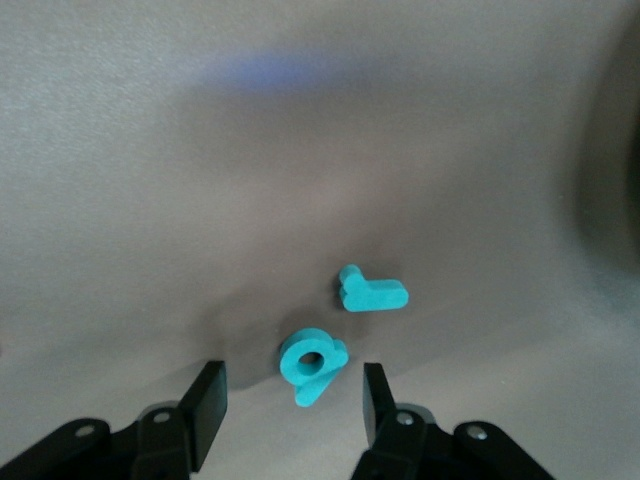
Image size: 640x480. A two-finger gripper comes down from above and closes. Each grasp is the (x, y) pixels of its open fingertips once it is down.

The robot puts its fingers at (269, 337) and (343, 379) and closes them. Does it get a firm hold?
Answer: Yes

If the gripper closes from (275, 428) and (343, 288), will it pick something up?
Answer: No

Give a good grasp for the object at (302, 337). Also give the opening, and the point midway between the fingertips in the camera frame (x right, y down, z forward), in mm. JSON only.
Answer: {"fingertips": [[259, 332], [348, 387]], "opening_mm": 48, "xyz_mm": [-7, 50, 160]}

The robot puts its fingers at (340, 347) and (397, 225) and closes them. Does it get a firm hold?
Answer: No

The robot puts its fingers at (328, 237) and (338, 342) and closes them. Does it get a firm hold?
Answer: No

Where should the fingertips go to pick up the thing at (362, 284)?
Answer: [[356, 328], [384, 246]]

